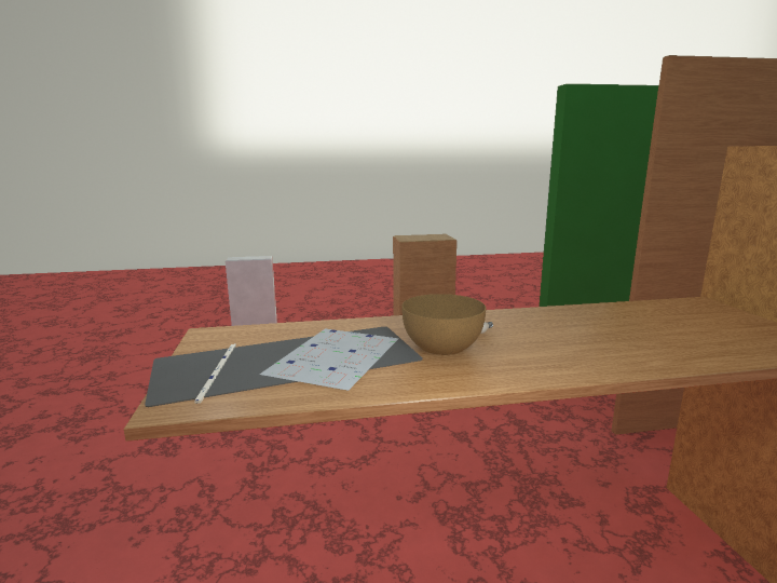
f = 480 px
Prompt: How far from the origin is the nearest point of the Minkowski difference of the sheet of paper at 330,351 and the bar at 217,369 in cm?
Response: ~9 cm

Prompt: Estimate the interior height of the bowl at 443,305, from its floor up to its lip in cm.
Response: ~10 cm

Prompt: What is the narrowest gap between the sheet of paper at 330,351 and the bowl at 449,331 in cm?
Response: ~5 cm

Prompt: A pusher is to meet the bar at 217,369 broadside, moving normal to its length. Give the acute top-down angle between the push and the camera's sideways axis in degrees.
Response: ~4°

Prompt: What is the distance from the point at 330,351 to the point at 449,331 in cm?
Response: ~29 cm

